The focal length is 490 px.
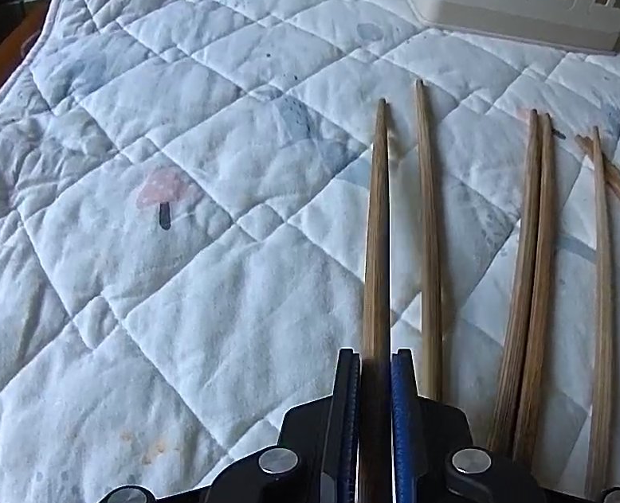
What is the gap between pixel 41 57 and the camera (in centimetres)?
28.8

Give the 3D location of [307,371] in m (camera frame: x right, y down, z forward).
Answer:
(-0.001, 0.039, 0.159)

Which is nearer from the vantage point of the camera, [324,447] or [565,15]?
[324,447]

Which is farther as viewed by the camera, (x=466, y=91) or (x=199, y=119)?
(x=466, y=91)

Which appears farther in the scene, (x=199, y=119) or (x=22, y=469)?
(x=199, y=119)

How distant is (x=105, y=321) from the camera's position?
168 mm

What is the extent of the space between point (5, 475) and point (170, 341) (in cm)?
7.8

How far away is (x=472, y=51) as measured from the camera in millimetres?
312

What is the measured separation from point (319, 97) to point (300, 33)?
0.081m

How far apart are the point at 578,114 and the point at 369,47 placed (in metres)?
0.145

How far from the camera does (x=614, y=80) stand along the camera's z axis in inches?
12.51

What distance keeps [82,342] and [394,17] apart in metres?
0.307

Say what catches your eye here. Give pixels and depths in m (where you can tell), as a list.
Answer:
- white quilted cloth (133,220): 0.197 m
- loose wooden chopsticks (542,275): 0.184 m
- dark brown wooden chopstick (376,235)

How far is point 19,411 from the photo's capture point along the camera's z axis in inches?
5.57

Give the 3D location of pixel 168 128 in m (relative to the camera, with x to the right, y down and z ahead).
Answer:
(-0.073, -0.061, 0.237)

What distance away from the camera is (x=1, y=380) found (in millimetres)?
148

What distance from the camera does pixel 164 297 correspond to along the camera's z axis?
6.89 inches

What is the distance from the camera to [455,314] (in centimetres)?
17.6
